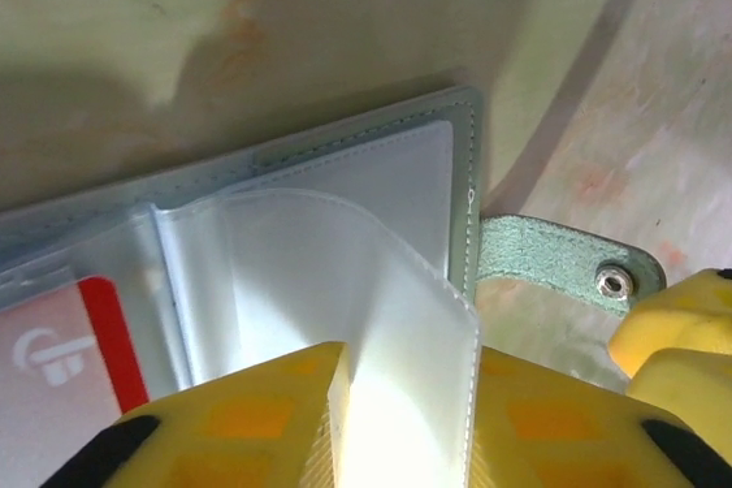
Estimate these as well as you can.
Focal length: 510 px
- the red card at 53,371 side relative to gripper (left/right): left
